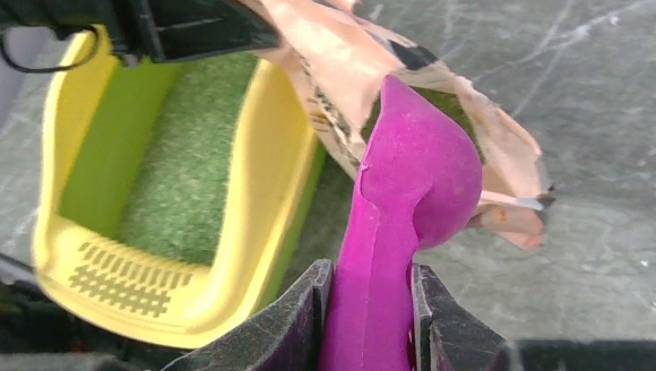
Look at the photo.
camera range to the scoop seen at [410, 173]: 169 millimetres
viewer distance to point [235, 154]: 426 millimetres
est. distance the scoop seen at [410, 173] to point [20, 269]: 665 millimetres
3D dist point [535, 199] to point [59, 32]: 331 millimetres
